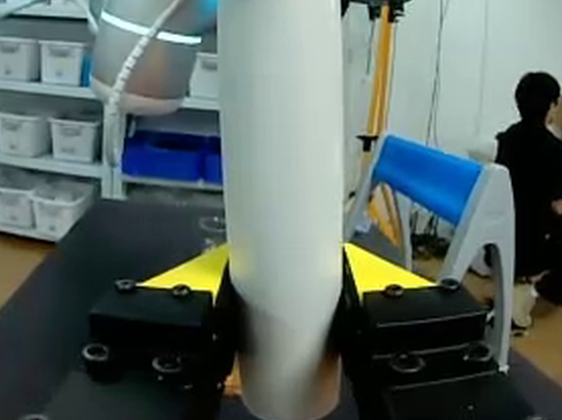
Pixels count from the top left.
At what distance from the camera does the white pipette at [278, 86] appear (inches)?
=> 3.1 inches
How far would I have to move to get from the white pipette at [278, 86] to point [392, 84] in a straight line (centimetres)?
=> 288.7 centimetres
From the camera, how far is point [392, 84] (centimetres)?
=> 274.3 centimetres
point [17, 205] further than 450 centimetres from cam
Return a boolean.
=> False
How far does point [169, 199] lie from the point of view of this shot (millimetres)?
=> 2474 millimetres
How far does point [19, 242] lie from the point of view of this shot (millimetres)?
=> 2230 millimetres
